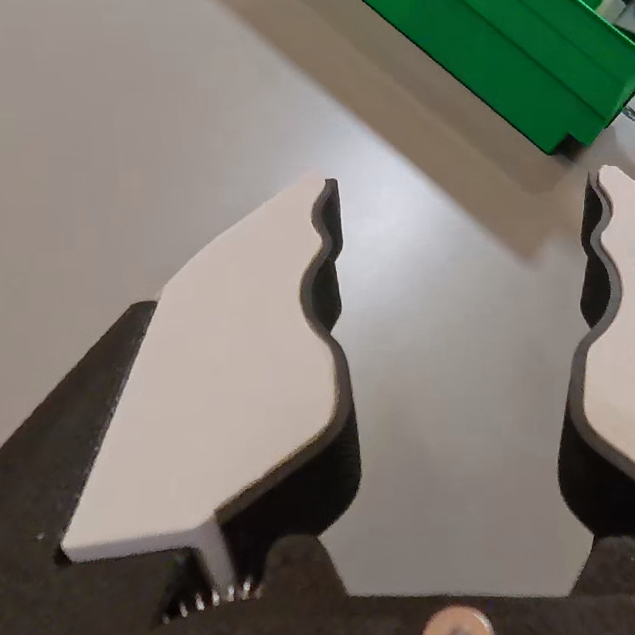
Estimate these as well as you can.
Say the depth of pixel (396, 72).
~40.2 cm
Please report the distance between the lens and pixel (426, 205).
~32.3 cm
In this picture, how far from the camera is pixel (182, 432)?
~8.1 cm
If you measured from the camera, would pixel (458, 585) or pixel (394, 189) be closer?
pixel (458, 585)
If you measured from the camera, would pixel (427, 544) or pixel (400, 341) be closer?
pixel (427, 544)
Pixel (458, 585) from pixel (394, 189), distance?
~18.8 cm
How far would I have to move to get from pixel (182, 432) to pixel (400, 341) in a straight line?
~18.5 cm
